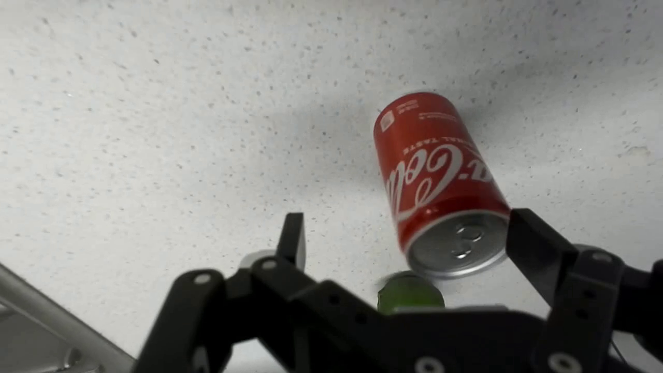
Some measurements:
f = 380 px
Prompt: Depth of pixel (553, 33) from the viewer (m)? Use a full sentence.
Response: Measured from the camera, pixel (553, 33) is 0.220 m away.

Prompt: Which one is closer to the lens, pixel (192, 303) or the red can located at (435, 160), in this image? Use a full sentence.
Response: Checking pixel (192, 303) against the red can located at (435, 160), the one with less depth is pixel (192, 303).

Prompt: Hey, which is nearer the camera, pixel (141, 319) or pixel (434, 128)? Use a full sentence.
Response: Between pixel (141, 319) and pixel (434, 128), the one that comes first in depth is pixel (434, 128).

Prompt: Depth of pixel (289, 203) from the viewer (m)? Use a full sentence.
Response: Pixel (289, 203) sits 0.298 m from the camera.

